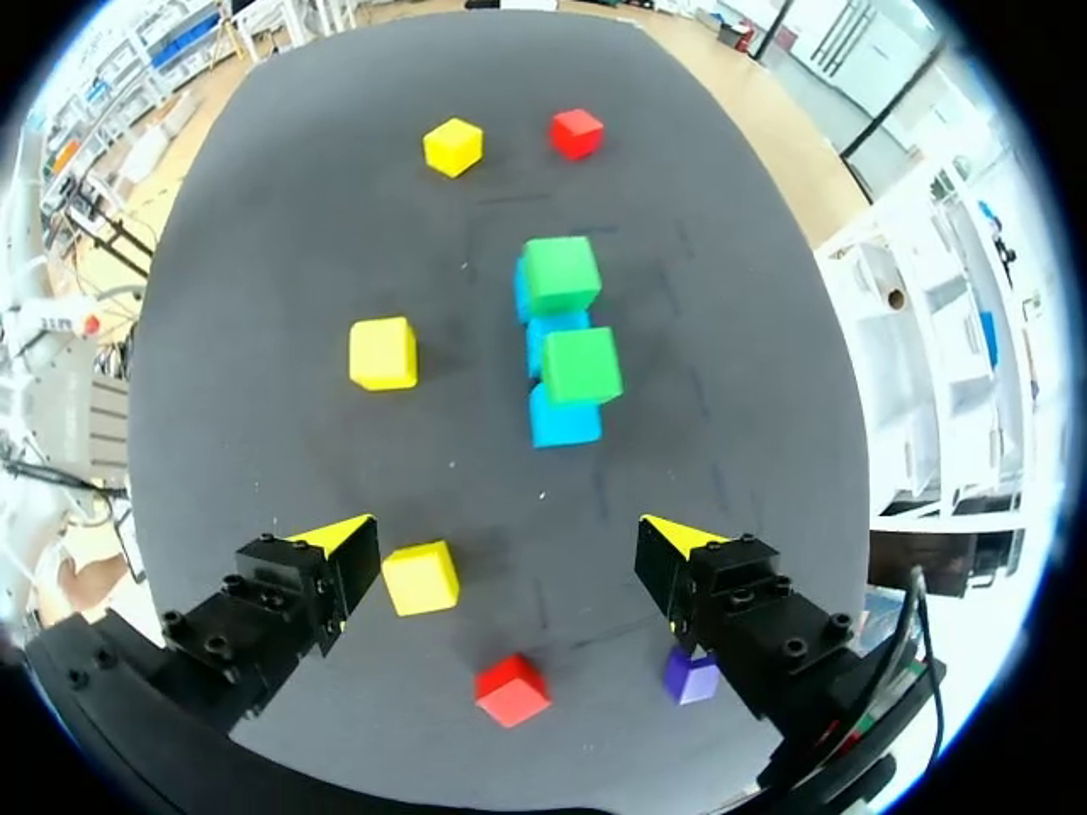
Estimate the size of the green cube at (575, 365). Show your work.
Actual span ≈ 3.2 cm
Opposite edges: (542, 365), (617, 365)
Span in the image = 617 − 542 = 75 px
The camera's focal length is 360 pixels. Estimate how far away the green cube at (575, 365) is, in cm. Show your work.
Depth = focal length × actual span / span in the image = 360 × 3.2 / 75 = 15.4 cm
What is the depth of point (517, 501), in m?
0.193
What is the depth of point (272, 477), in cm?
18.2
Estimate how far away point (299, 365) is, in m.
0.196
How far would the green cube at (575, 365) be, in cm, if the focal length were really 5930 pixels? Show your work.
Depth = focal length × actual span / span in the image = 5930 × 3.2 / 75 = 253.0 cm
